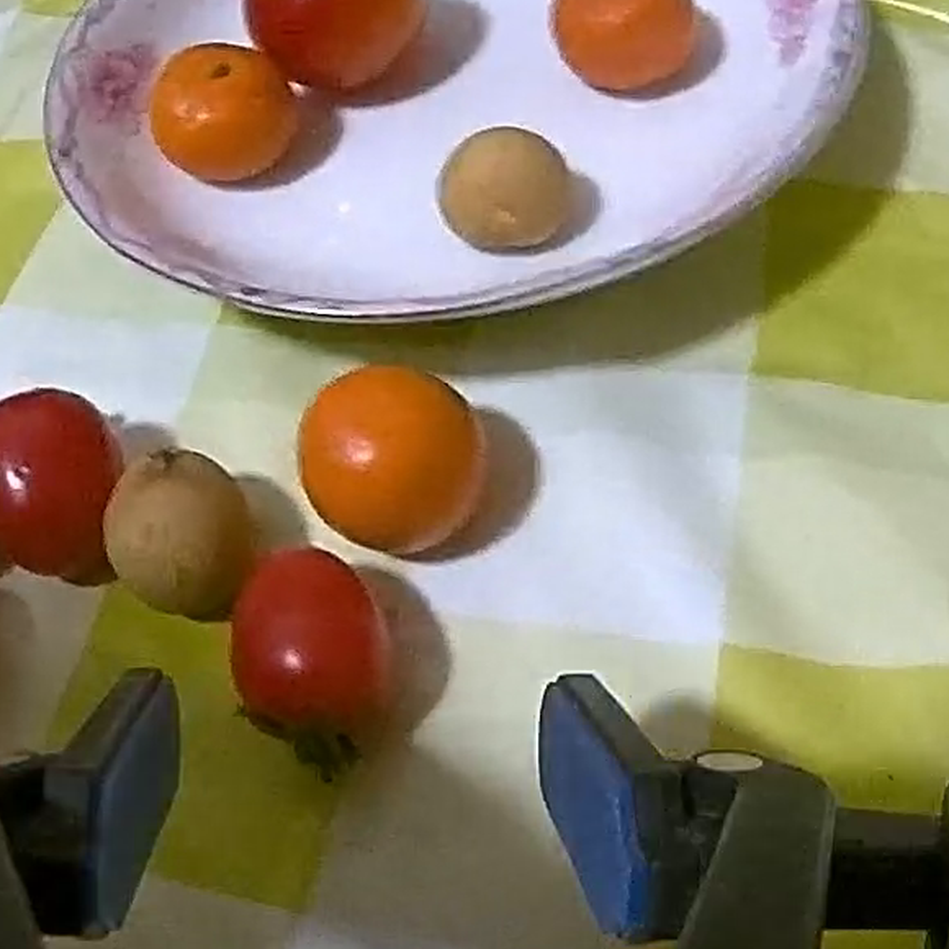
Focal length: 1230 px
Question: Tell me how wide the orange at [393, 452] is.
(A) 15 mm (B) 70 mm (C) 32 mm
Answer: C

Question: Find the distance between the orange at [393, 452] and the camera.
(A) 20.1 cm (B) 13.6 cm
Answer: A

